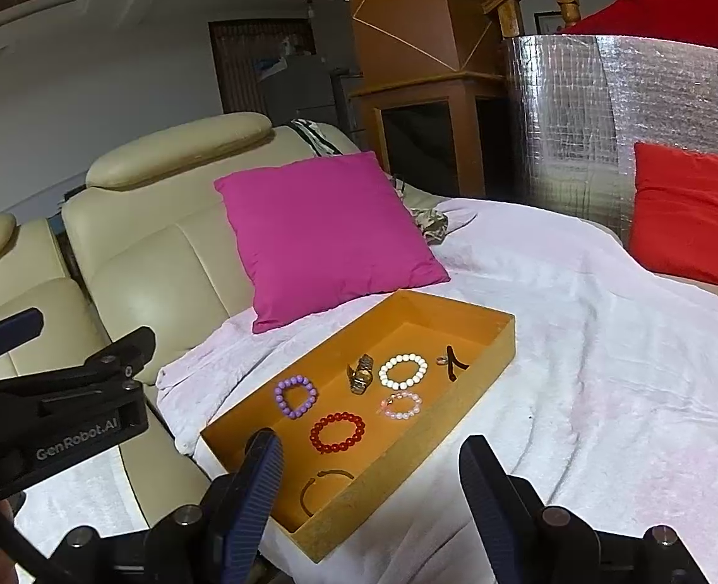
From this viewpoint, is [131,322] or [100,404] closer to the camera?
[100,404]

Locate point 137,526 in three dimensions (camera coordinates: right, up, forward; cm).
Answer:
(-27.8, -27.7, 35.5)

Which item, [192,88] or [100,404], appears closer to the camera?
[100,404]

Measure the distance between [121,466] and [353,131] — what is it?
4012 mm

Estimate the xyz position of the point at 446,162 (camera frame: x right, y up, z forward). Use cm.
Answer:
(26.8, 41.1, 114.9)

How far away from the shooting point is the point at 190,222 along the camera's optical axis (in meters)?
0.80

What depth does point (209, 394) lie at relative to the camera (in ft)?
1.85

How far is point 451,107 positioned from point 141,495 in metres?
1.17

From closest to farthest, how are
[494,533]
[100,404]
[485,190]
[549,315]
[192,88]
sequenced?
1. [494,533]
2. [100,404]
3. [549,315]
4. [485,190]
5. [192,88]

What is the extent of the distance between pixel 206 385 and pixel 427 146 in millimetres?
964

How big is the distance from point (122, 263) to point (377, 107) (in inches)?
36.82

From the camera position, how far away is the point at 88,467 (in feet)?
1.38

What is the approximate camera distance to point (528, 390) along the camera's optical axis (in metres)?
0.43

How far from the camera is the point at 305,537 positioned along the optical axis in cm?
27.2

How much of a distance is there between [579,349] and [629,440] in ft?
0.59

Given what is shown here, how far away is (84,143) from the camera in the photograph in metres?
3.09

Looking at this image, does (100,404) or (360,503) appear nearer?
(100,404)

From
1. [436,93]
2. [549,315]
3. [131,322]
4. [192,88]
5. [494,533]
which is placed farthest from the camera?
[192,88]

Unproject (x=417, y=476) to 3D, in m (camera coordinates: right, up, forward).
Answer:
(0.059, -0.183, 0.354)

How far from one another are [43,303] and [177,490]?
61.7cm

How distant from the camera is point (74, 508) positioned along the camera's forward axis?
13.82 inches

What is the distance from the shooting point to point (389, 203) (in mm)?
823

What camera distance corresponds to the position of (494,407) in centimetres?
41.7
